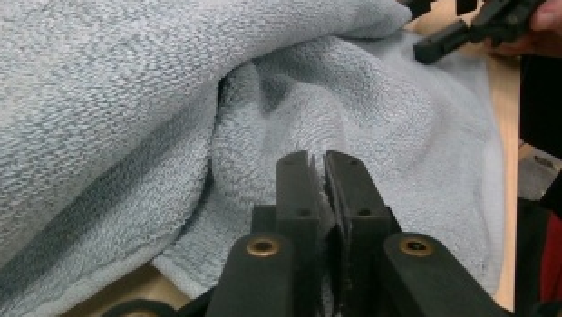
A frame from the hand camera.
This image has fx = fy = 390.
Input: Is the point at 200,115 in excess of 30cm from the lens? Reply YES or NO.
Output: NO
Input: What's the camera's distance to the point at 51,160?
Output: approximately 11.1cm
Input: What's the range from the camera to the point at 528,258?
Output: approximately 28.5cm
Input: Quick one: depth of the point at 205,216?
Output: approximately 14.7cm
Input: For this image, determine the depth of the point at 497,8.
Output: approximately 28.9cm
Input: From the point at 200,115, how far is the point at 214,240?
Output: approximately 4.5cm
